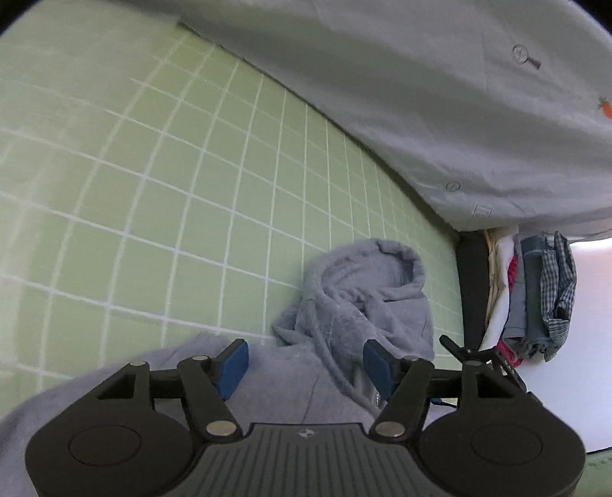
delta depth the point at (373, 203) vs the point at (416, 373)?

about 316 millimeters

delta depth the point at (277, 93) vs the point at (201, 158)?

about 102 millimeters

delta depth the point at (382, 73) vs the point at (180, 194)?

about 66 millimeters

Say the depth of the point at (516, 172).

about 350 millimeters

How far off is the point at (416, 373) from the point at (180, 194)?

about 189 millimeters

